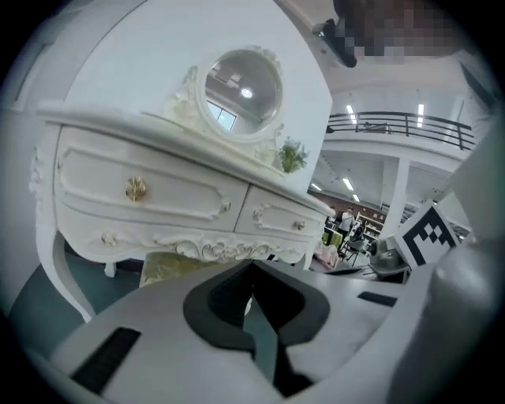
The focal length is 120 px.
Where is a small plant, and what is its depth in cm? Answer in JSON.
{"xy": [292, 155], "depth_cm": 66.6}
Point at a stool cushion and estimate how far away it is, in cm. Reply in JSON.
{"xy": [170, 267], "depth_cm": 29.8}
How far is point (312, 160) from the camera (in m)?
0.974
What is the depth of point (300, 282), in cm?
6.4
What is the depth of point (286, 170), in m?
0.745
